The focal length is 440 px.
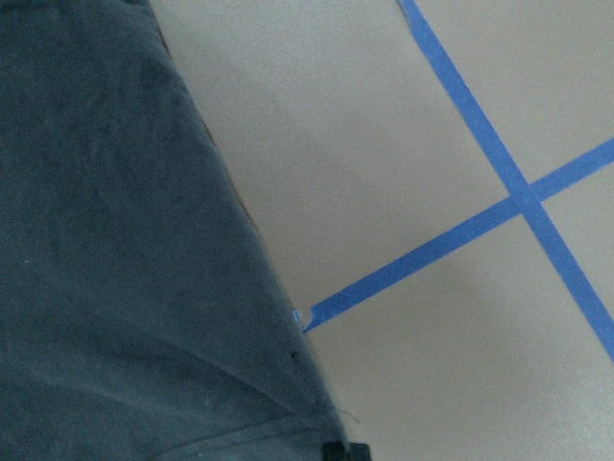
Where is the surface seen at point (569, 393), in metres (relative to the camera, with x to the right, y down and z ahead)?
(0.124, 0.078, 0.210)

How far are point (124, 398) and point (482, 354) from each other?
177 mm

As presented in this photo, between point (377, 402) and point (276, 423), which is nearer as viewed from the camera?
point (276, 423)

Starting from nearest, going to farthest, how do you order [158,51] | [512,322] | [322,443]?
[322,443]
[512,322]
[158,51]

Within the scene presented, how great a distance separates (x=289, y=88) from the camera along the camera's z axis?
0.769 ft

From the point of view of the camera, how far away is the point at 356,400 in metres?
0.221

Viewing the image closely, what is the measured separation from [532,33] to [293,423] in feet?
0.721

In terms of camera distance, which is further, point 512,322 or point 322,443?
point 512,322

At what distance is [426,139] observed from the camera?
0.736 feet

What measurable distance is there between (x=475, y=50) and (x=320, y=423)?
0.634 feet

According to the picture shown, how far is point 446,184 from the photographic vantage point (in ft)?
0.728

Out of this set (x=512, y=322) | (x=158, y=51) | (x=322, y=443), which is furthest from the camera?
(x=158, y=51)

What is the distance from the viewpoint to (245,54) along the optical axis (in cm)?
23.8

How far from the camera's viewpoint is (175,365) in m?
0.212

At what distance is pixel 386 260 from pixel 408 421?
0.079 metres

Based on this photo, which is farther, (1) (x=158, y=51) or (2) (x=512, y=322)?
(1) (x=158, y=51)

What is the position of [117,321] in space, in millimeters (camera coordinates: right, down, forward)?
(-95, 46, 221)

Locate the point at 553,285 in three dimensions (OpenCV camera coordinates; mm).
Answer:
(118, 27, 214)

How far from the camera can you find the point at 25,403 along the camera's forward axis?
23.0 centimetres

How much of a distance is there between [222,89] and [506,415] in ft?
0.716

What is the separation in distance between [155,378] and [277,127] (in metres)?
0.140

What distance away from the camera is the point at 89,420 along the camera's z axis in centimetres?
22.6

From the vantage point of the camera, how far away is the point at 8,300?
23.2 centimetres
